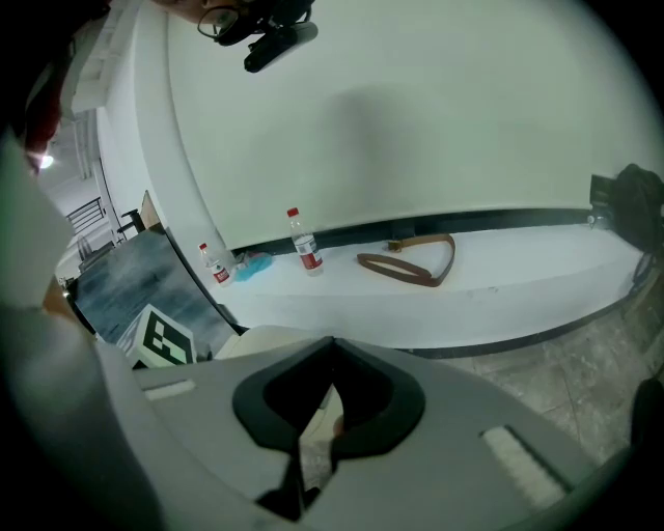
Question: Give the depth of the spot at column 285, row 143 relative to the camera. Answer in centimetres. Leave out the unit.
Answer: 41.3

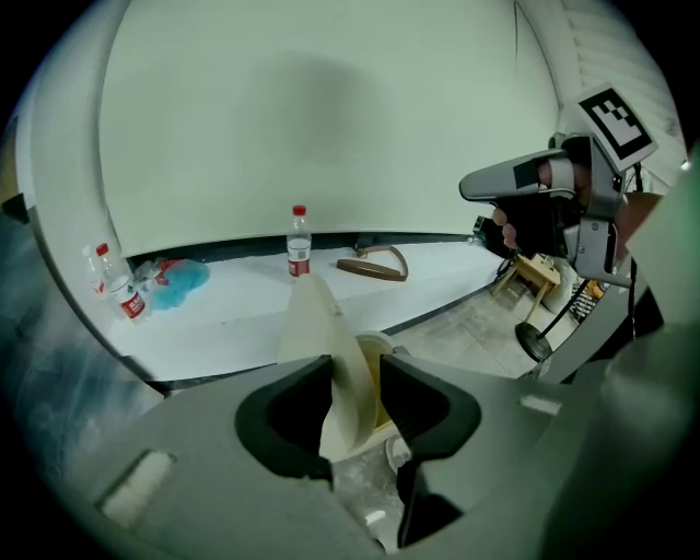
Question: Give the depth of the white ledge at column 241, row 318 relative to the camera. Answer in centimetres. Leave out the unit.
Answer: 35.9

